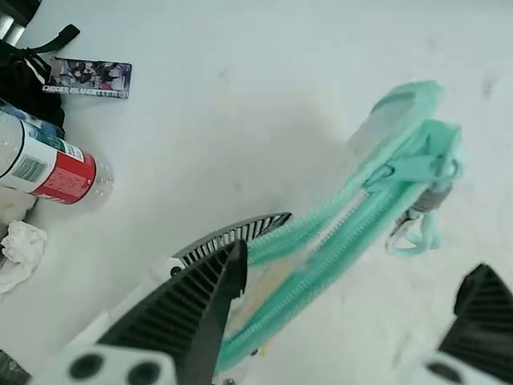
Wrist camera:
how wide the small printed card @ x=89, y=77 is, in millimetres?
46 millimetres
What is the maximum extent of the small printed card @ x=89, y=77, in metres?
0.093 metres
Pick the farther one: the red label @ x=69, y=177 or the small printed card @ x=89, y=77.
the small printed card
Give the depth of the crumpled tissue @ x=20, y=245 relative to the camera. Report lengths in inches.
16.1 inches
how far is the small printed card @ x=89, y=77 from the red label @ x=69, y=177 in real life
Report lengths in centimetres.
15.5 centimetres
